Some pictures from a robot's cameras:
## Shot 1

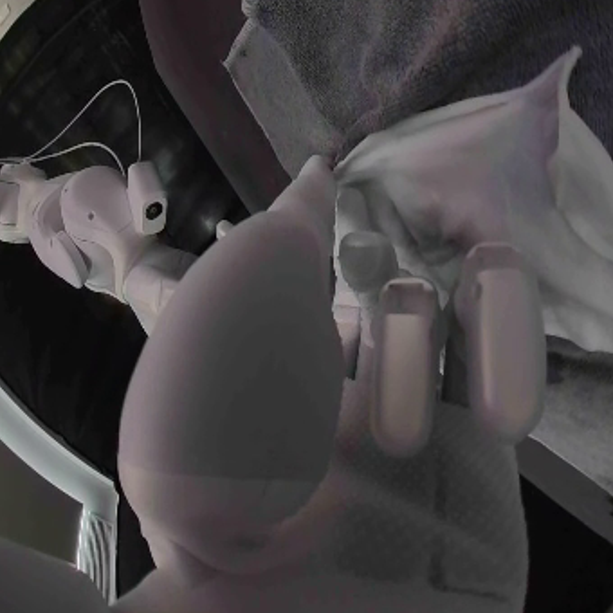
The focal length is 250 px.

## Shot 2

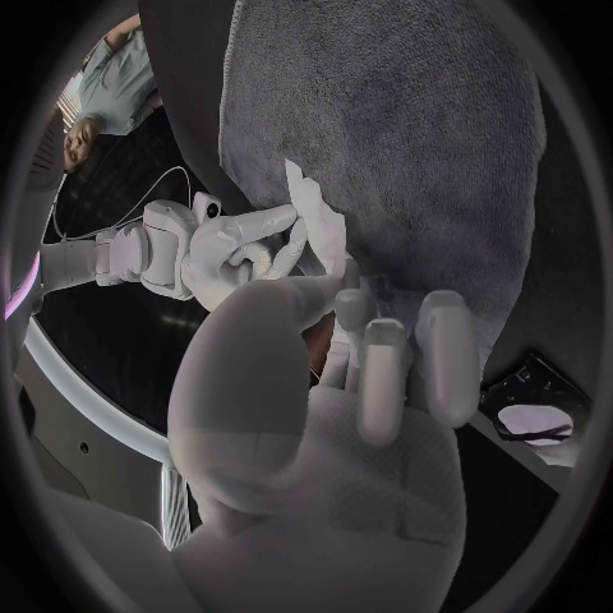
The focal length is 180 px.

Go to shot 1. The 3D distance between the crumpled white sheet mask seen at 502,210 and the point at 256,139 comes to 227 mm.
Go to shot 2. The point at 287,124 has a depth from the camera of 90 mm.
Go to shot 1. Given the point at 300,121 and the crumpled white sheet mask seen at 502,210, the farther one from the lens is the point at 300,121.
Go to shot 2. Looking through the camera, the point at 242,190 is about 243 mm away.
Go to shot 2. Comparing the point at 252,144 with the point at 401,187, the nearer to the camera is the point at 401,187.
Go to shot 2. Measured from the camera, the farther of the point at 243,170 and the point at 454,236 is the point at 243,170.
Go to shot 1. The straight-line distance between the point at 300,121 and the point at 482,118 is 111 mm.
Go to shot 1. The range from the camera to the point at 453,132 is 65 mm.
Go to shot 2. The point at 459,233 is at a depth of 61 mm.
